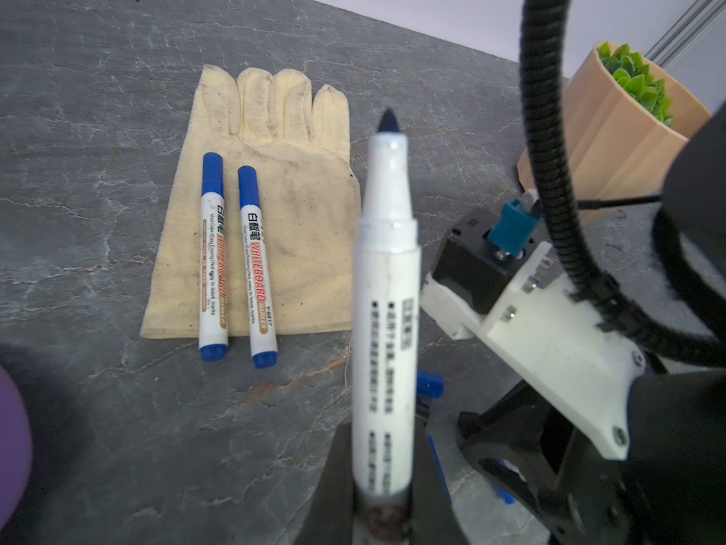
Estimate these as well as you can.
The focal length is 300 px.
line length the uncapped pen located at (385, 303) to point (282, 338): 15.6 cm.
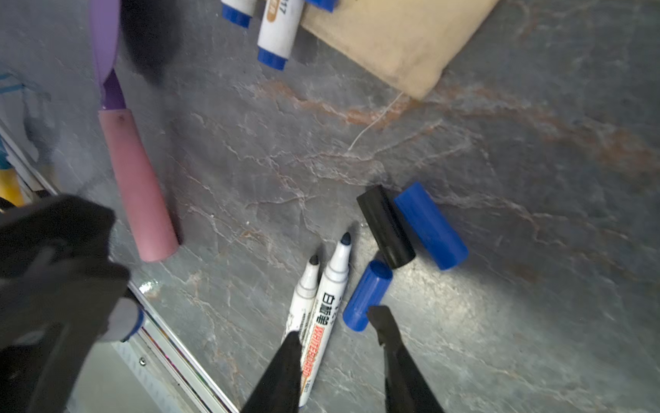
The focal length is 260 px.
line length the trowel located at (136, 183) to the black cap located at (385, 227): 17.0 cm.
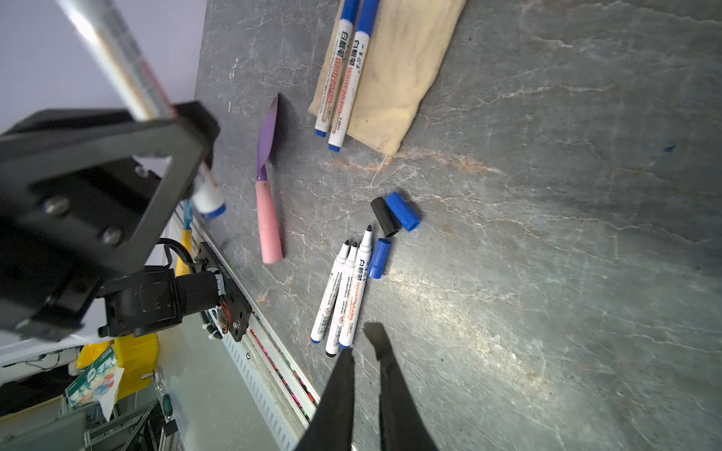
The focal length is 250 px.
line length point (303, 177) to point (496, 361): 25.8 cm.
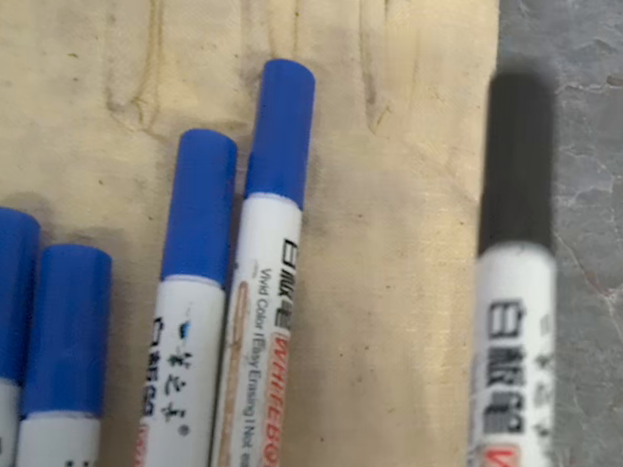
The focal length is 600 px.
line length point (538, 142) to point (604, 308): 11.2 cm.
